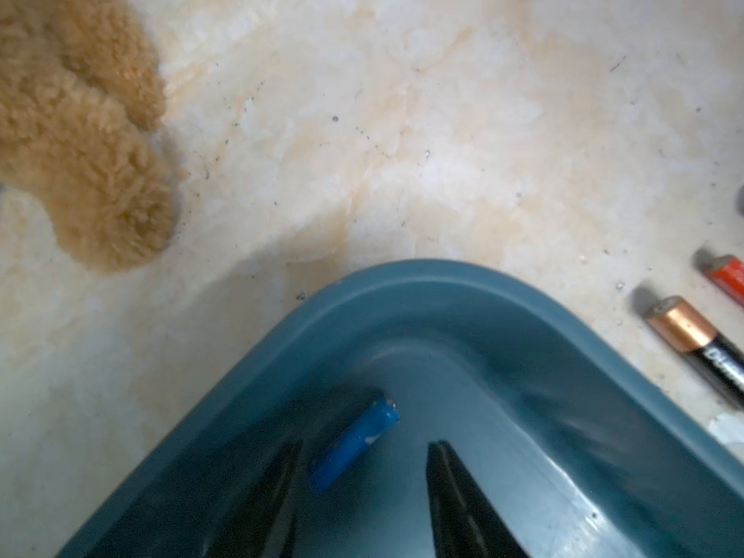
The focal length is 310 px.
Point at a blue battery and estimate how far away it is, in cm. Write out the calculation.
Location: (353, 447)
Edge pixels: (310, 483), (394, 403)
Apparent size = sqrt((394 - 310)^2 + (483 - 403)^2) = 116 px
True size: about 4.3 cm
Depth = focal length * true size / apparent size = 310 * 4.3 / 116 = 11.5 cm
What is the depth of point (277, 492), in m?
0.07
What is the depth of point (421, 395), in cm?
12.9
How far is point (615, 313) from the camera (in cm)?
13.3
